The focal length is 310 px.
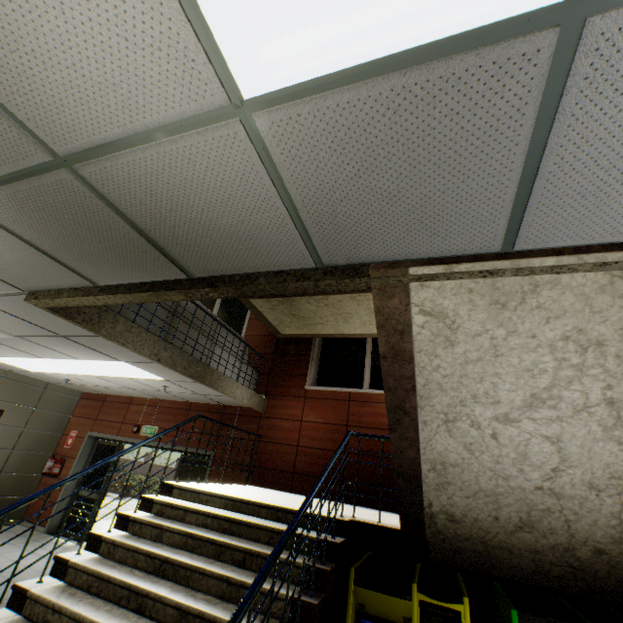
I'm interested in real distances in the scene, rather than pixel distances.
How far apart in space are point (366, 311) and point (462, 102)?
5108 mm

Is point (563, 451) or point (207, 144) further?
point (563, 451)

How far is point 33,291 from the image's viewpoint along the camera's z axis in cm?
300

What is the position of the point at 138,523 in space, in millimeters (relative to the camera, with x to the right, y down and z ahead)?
(-2035, 2493, 3668)

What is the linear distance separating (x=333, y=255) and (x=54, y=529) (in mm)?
10199

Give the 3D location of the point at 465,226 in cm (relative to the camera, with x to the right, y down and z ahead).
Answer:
(74, -41, 148)

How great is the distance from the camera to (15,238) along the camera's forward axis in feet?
7.14

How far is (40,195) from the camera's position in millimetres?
1730

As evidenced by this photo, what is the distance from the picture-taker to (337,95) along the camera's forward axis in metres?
1.06

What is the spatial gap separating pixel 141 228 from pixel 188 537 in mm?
3366

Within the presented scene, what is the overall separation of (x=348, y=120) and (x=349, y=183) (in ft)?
0.90

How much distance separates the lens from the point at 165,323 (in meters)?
4.79

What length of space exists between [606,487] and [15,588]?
193 inches

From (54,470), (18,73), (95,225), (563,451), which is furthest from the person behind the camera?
(54,470)

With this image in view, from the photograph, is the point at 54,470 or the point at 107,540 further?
the point at 54,470

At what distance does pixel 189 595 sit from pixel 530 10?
13.6 ft

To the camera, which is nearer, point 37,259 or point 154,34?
point 154,34

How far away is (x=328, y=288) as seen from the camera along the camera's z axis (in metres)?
1.99

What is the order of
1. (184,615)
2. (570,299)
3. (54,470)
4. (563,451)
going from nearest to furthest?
(570,299), (563,451), (184,615), (54,470)

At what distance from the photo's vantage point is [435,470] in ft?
8.20

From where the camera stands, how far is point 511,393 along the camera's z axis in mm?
1960

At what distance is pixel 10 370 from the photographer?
24.9 ft

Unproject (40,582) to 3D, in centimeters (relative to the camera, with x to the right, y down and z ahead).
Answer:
(-254, 254, 292)
